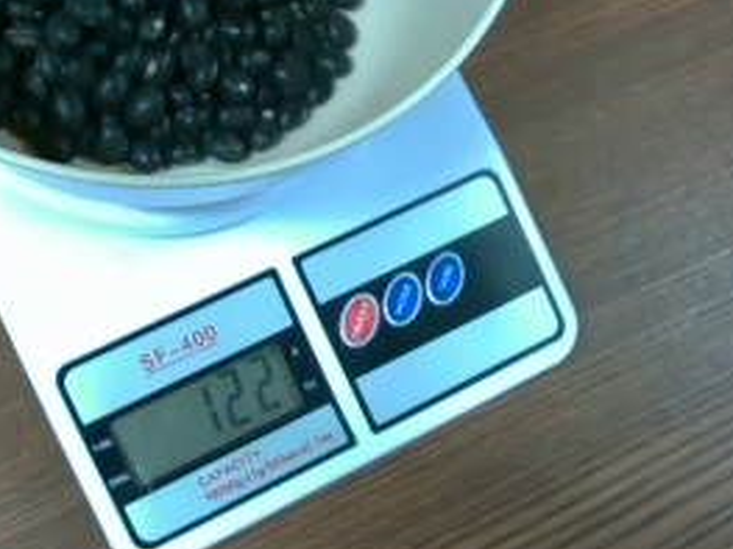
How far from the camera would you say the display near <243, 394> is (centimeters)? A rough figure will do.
about 26 cm
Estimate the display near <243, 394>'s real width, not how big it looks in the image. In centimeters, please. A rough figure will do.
about 2 cm
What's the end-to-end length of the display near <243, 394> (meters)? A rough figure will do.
about 0.05 m
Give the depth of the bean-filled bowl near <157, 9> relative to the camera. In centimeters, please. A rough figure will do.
about 24 cm
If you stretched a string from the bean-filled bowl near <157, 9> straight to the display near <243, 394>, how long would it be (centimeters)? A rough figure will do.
about 11 cm
